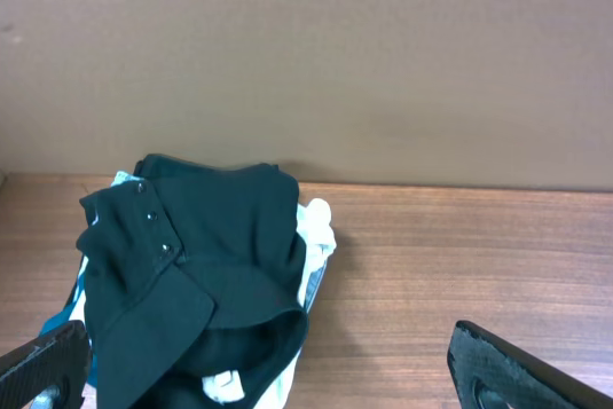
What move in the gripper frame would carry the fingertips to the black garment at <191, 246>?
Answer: Left: 2.7 inches, down: 3.9 inches, forward: 8.0 inches.
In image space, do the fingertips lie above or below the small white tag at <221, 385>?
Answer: Above.
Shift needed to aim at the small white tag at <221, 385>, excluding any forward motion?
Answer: Left: 1.6 inches, down: 7.3 inches.
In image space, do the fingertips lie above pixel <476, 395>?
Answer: Yes.
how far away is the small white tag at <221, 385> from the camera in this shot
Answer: 11.6 inches.
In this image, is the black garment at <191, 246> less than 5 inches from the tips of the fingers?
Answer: No.
